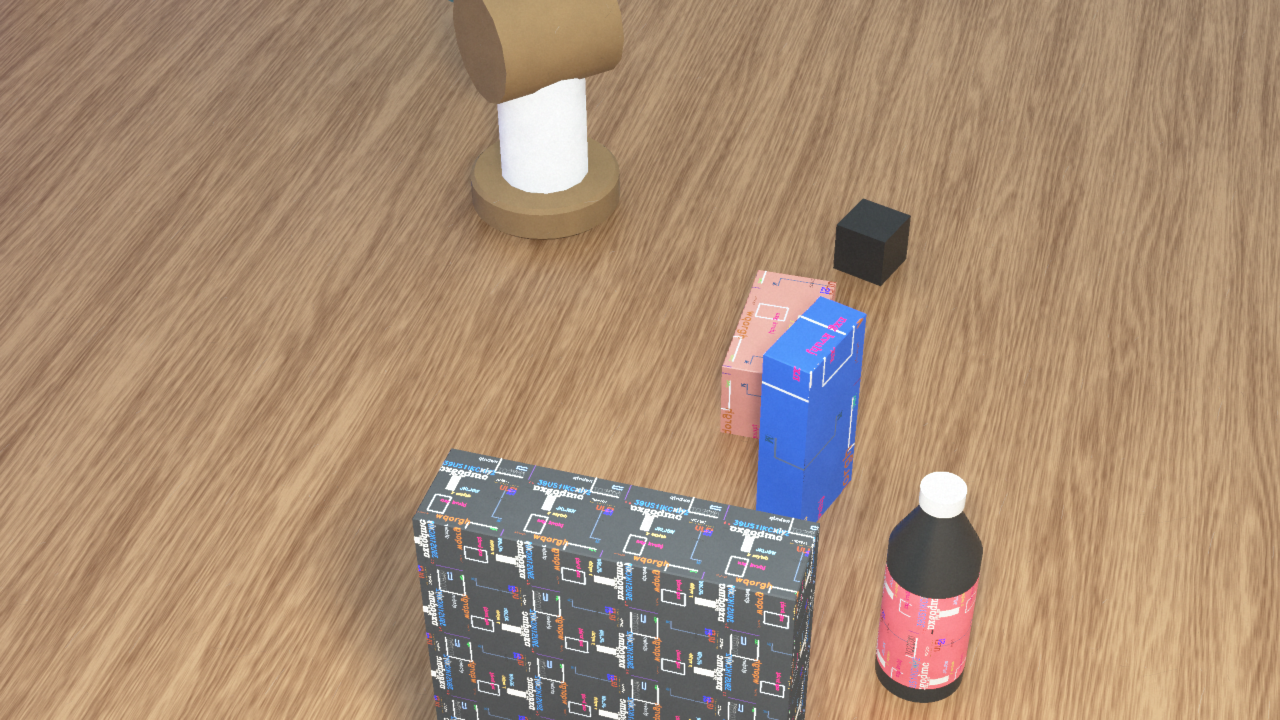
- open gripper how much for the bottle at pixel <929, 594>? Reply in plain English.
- Somewhere near 0.06 meters.
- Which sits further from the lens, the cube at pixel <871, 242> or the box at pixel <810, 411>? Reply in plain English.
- The cube is farther.
